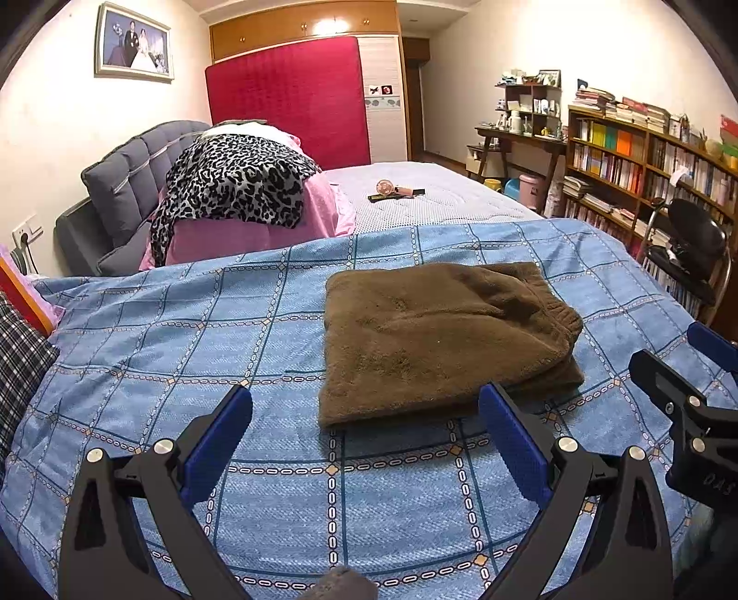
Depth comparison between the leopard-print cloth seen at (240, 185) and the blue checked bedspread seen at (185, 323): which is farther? The leopard-print cloth
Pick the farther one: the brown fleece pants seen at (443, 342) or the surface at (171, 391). The surface at (171, 391)
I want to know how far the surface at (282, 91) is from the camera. 246.4 cm
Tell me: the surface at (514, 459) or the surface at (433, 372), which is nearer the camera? The surface at (514, 459)
